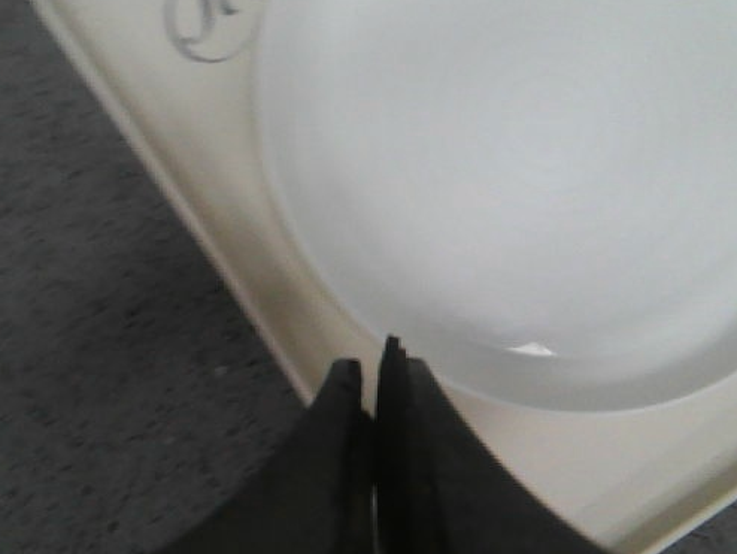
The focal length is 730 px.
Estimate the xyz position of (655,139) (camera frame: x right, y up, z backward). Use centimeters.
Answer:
(9.4, 4.5, -23.7)

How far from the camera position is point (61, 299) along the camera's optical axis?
23.2 centimetres

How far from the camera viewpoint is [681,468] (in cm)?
23.1

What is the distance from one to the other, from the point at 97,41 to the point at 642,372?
199 mm

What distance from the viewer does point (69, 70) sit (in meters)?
0.237

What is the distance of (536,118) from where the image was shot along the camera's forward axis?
0.775 ft

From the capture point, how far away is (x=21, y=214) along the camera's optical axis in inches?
9.18

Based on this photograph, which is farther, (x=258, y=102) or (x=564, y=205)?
(x=564, y=205)

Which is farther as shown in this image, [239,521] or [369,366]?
[369,366]

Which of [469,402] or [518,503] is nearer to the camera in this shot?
[518,503]

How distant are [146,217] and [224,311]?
0.128 ft

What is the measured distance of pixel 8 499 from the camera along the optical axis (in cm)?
22.7

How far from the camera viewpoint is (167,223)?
235 mm

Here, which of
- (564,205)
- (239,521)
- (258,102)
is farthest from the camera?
(564,205)

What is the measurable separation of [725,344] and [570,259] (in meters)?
0.052

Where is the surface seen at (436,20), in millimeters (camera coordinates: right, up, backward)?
(22, 84, -237)

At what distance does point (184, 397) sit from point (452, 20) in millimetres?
148

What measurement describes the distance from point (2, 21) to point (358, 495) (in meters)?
0.218

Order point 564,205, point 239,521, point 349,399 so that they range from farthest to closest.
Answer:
point 564,205, point 349,399, point 239,521

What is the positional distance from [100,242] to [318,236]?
0.071 meters

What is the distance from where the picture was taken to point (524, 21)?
0.781ft

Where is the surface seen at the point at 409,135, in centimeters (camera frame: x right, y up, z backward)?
(1.3, 4.6, -23.5)

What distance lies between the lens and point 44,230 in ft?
0.765
